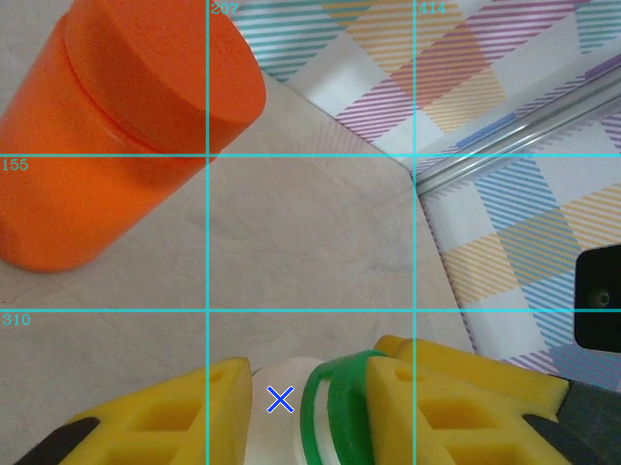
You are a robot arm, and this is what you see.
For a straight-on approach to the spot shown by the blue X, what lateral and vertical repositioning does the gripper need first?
0.7 centimeters left / 1.0 centimeters down.
